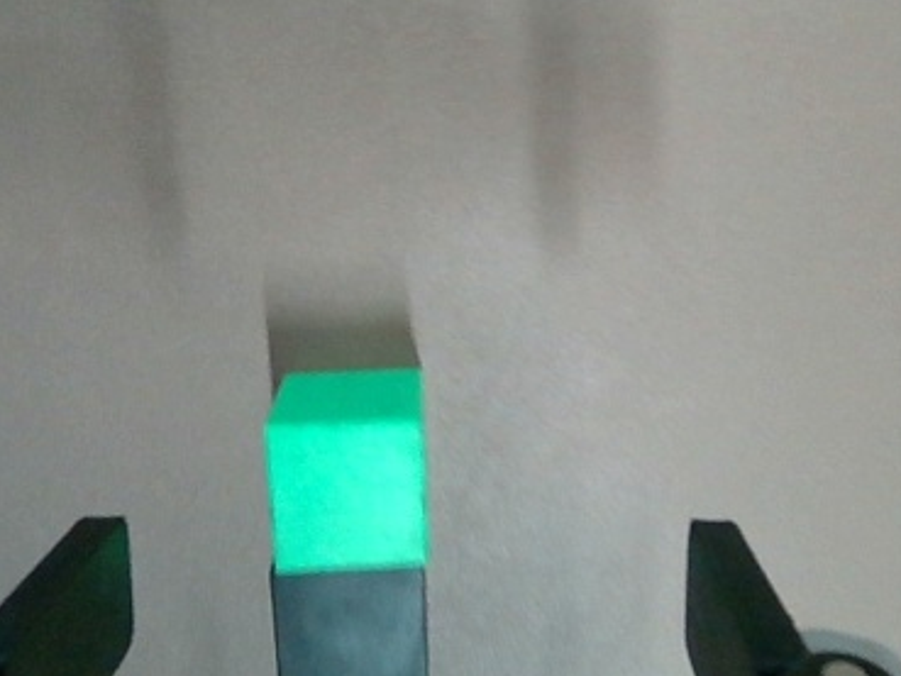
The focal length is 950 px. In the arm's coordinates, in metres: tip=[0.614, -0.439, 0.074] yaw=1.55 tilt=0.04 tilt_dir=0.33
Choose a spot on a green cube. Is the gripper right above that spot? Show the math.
Green cube: at (347, 430)
Where the gripper would land: (418, 506)
Gap right in the image ≈ -0.013 m
Gap up in the image ≈ 0.017 m
Image right, in the arm's axes = (cos(yaw), sin(yaw)) = (cos(1.55), sin(1.55)) = (0.021, 1.000)
Image up, in the arm's axes = (-sin(yaw), cos(yaw)) = (-1.000, 0.021)
Move = gap right × image right + gap up × image up = -0.013 × (0.021, 1.000) + 0.017 × (-1.000, 0.021) = (-0.017, -0.013) m
Goal = tip + move = (0.614, -0.439) + (-0.017, -0.013) = (0.597, -0.452) m
Length of the move = √((-0.017)² + (-0.013)²) = 0.021 m
Lined up (within 0.02 m)? 0.021 ≥ 0.02, so no
